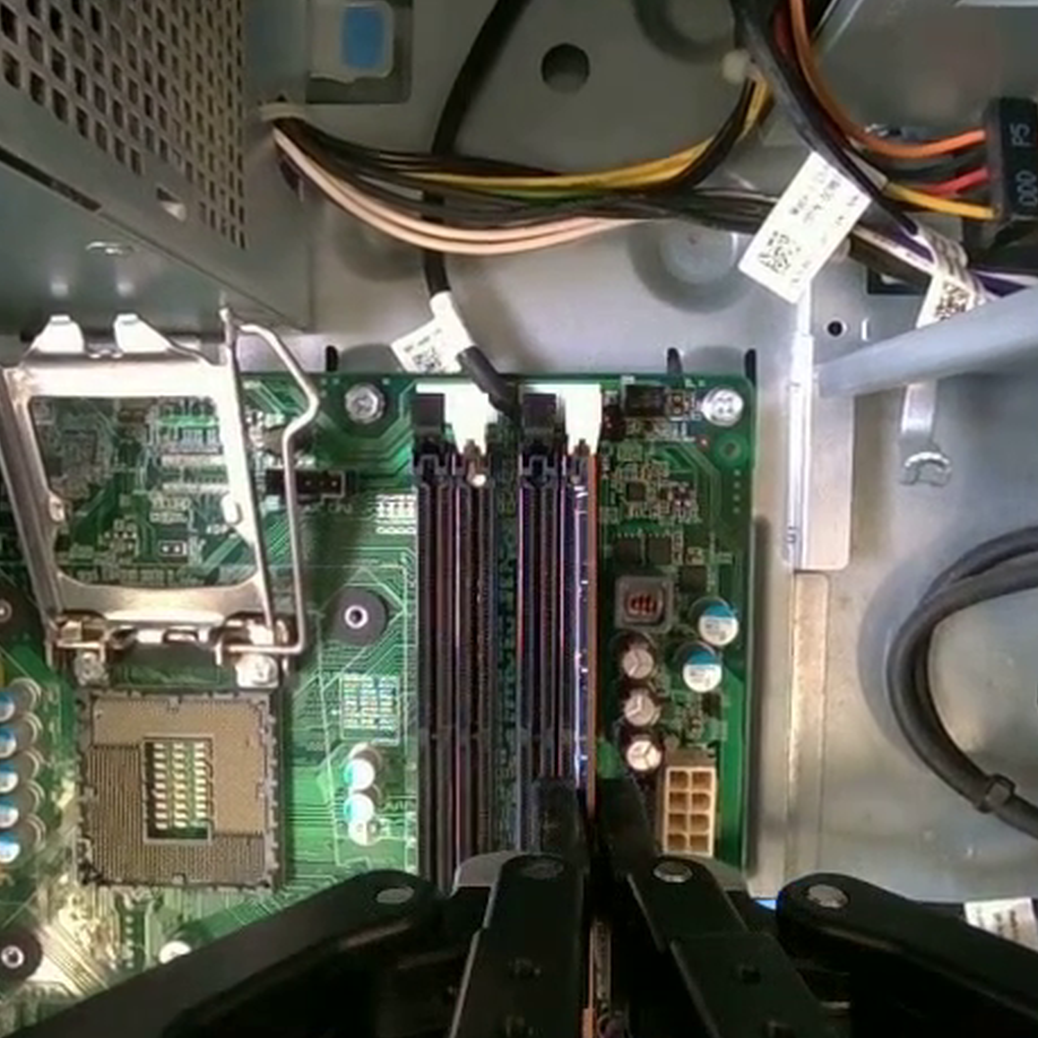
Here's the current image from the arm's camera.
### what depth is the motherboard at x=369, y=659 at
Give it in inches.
Somewhere near 7.3 in.

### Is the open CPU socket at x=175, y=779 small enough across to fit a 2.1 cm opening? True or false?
false

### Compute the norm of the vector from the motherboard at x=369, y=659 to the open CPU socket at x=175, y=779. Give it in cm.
Estimated: 4.9 cm.

